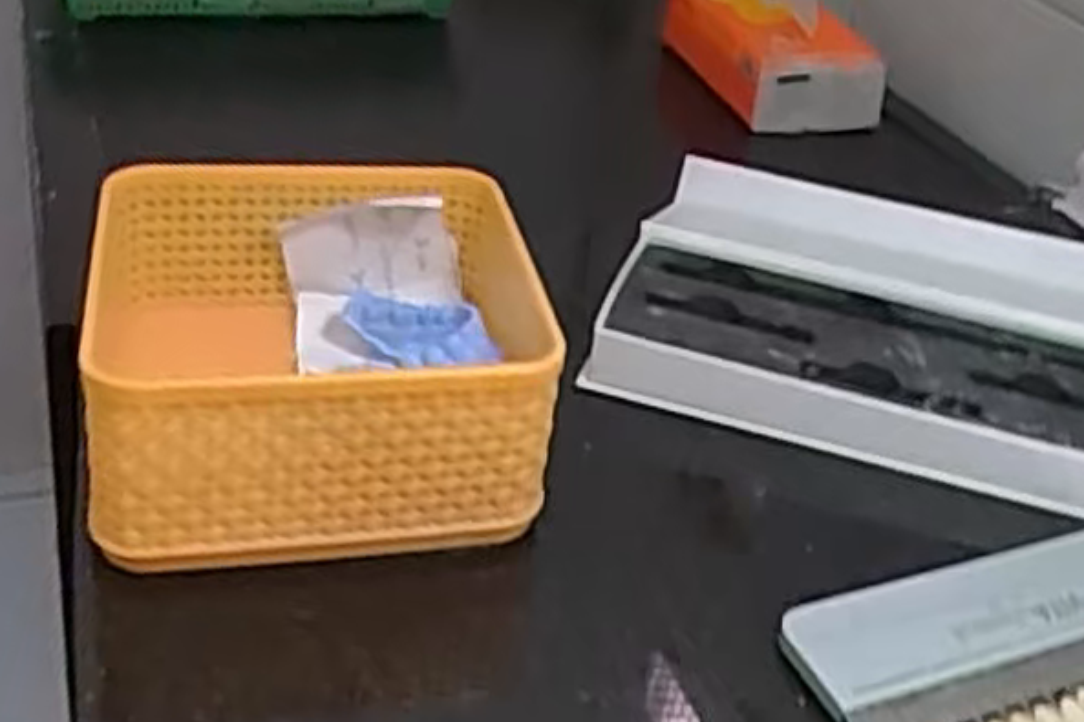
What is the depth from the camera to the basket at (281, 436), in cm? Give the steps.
Edge pixels: (79, 360), (566, 360)
Actual size across the view ≈ 15.5 cm
Size in pixels = 566 - 79 = 487 px
Focal length ≈ 1330 px
Distance from the camera = focal length × actual size / size in pixels = 1330 × 15.5 / 487 = 42.3 cm
